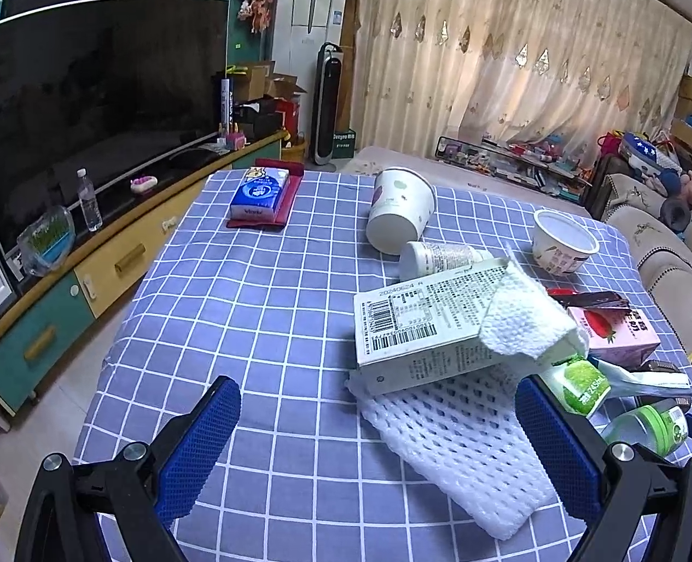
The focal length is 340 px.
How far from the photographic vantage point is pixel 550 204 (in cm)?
196.8

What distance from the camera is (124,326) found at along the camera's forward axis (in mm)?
245

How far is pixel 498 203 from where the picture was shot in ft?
1.436

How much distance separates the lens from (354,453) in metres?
0.184

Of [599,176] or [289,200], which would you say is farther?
[599,176]

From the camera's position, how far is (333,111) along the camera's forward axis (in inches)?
86.05

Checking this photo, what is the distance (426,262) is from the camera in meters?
0.272

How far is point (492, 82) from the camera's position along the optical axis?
2190 millimetres

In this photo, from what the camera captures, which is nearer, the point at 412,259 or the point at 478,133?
the point at 412,259

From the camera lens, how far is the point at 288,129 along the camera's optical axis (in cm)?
211.5

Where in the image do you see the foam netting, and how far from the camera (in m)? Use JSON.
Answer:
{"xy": [458, 448], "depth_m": 0.168}

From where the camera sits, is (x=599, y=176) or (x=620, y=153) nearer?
(x=620, y=153)

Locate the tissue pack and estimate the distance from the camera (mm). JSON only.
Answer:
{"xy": [259, 196], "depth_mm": 364}

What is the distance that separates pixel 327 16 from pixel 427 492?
265.9 centimetres

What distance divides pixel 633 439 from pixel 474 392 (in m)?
0.128

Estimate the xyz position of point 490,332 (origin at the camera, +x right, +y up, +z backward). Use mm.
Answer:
(79, -28, -171)

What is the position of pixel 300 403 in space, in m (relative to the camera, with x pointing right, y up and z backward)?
(-0.031, -0.079, -0.209)

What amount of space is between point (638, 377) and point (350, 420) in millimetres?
233

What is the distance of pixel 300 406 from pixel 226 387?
0.386ft
